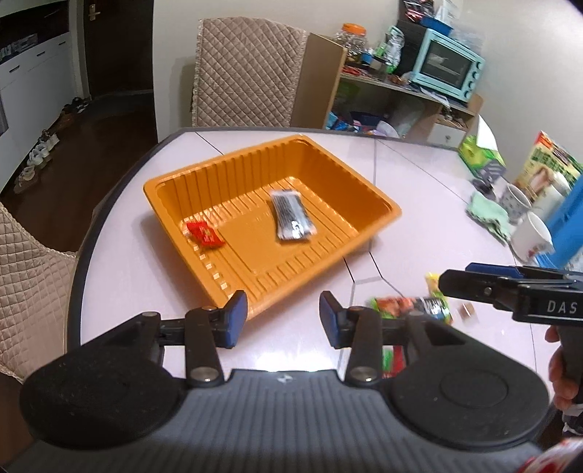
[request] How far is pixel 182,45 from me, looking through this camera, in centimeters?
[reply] 96.8
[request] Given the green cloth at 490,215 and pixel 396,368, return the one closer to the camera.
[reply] pixel 396,368
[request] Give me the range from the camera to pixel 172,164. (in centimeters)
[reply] 43.6
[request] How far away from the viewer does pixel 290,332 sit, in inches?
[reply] 11.0
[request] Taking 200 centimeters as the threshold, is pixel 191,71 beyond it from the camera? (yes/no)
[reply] no
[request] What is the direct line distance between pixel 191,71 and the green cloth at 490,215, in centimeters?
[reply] 131.1
